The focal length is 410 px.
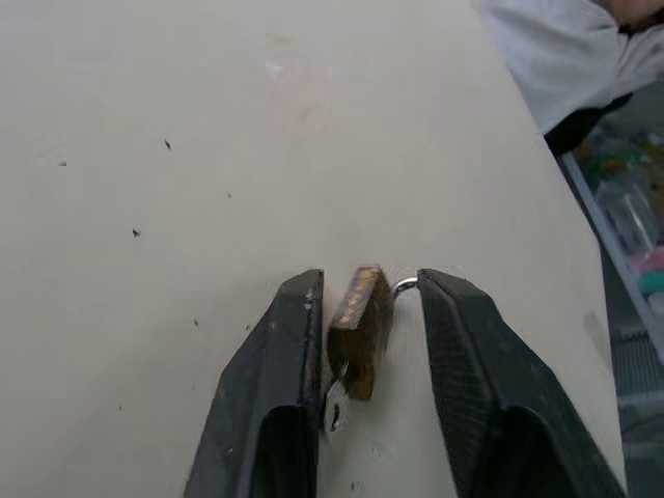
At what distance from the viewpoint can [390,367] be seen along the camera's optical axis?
110 mm

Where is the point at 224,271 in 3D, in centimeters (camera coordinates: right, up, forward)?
(-2.3, -0.5, 9.0)

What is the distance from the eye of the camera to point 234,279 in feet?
0.294

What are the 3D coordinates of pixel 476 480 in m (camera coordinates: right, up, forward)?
(0.023, -0.037, 0.065)

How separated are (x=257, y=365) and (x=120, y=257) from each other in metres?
0.034

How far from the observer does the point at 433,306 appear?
0.089 meters

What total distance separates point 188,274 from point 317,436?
41 millimetres

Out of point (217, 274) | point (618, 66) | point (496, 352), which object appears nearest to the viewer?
point (496, 352)

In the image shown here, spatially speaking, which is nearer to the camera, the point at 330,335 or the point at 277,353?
the point at 277,353

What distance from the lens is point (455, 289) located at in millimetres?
84

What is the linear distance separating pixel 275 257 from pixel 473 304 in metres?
0.046

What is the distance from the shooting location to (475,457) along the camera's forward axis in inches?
2.54

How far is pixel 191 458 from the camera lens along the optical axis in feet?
0.251

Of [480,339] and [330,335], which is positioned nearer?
[480,339]

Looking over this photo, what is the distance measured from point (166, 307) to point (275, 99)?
7.9 cm

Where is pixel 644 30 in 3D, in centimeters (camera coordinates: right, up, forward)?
(64.7, 45.5, 83.8)

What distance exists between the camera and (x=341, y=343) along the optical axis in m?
0.095

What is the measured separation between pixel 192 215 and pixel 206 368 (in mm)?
34

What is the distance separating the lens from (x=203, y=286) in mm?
85

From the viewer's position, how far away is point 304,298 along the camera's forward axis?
0.085m

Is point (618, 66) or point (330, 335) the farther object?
point (618, 66)

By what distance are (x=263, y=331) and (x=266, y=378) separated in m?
0.013

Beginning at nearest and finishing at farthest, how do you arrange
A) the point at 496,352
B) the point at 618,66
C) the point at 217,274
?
the point at 496,352 → the point at 217,274 → the point at 618,66
